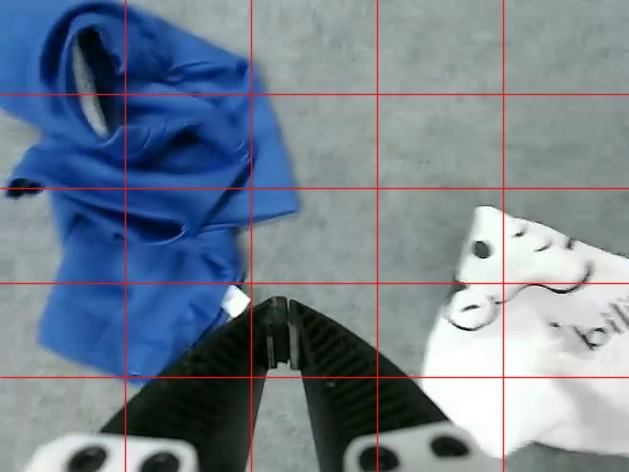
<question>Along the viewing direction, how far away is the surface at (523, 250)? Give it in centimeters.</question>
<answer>approximately 25 centimeters</answer>
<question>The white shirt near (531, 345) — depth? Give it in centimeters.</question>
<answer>approximately 25 centimeters</answer>
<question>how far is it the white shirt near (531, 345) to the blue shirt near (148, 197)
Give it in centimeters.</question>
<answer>approximately 22 centimeters</answer>
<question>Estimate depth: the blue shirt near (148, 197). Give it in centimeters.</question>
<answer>approximately 23 centimeters</answer>
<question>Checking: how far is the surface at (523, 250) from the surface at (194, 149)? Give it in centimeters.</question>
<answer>approximately 19 centimeters</answer>
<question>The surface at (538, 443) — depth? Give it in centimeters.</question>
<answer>approximately 28 centimeters</answer>
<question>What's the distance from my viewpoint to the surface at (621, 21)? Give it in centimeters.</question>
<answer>approximately 27 centimeters</answer>
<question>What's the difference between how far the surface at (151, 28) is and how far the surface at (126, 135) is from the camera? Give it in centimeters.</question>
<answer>approximately 4 centimeters</answer>
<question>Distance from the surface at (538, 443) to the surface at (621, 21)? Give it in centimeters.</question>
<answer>approximately 26 centimeters</answer>
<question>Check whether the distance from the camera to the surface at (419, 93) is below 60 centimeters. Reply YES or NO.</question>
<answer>YES</answer>
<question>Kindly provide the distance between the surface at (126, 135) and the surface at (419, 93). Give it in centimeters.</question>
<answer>approximately 17 centimeters</answer>
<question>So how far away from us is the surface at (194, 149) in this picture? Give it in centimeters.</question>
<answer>approximately 25 centimeters</answer>
